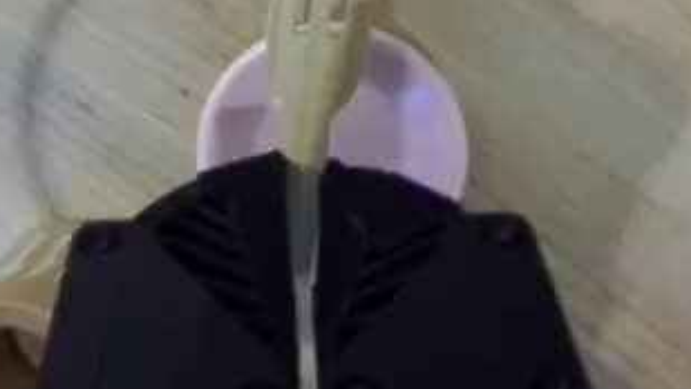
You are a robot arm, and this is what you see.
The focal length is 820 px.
(1) Depth estimate for the fork located at (320, 45), please. Answer in cm. Number only.
Solution: 19.4
(2) Can you tell how far the plate located at (403, 117) is from the camera? Answer in cm. Number only.
Solution: 24.0
(3) Distance, point (59, 43) to point (59, 177)? Answer in cm. Number only.
Solution: 4.3
(4) Distance of point (486, 139) from the lens? Answer in cm. Number only.
Solution: 24.9
(5) camera to point (569, 302) distance pls
Answer in cm. Number only.
Solution: 26.4
(6) If I'm looking through this camera, how far away is point (59, 177)? Answer in cm. Number only.
Solution: 25.4
(7) Kindly provide the distance between the fork located at (320, 45) and the plate located at (403, 117). Answer in cm. Number only.
Solution: 5.4
(8) Point (600, 325) from point (569, 302), distance? Answer in cm. Number only.
Solution: 1.2
